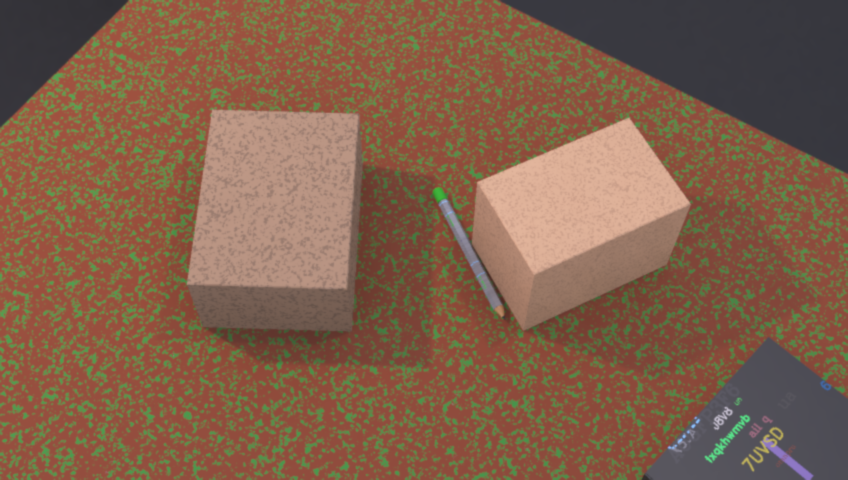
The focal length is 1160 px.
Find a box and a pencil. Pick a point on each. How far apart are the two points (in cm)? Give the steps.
Box: at (278, 221), depth ≈ 87.0 cm
Pencil: at (469, 251), depth ≈ 93.4 cm
Difference in the image plane ≈ 14.8 cm
Depth difference = 93.4 - 87.0 = 6.4 cm
Straight-line distance = sqrt(difference in the image plane^2 + depth difference^2) = sqrt(14.8^2 + 6.4^2) = 16.1 cm
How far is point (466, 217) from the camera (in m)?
0.96
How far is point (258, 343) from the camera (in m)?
0.90
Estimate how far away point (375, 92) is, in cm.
102.1
